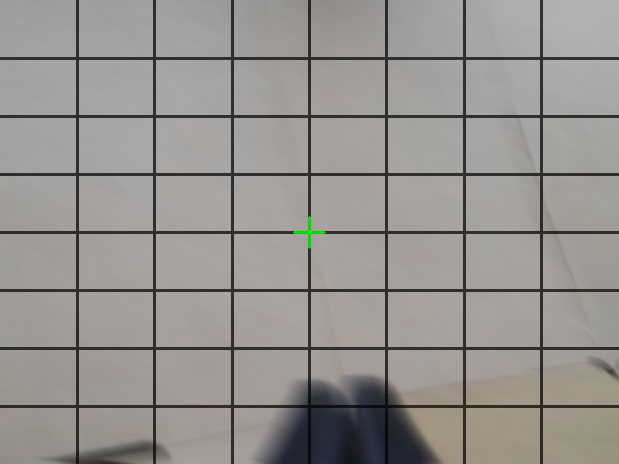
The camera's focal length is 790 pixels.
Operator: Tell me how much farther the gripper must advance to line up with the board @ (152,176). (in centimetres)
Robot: Around 21.7 centimetres
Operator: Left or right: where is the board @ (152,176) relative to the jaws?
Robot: Left
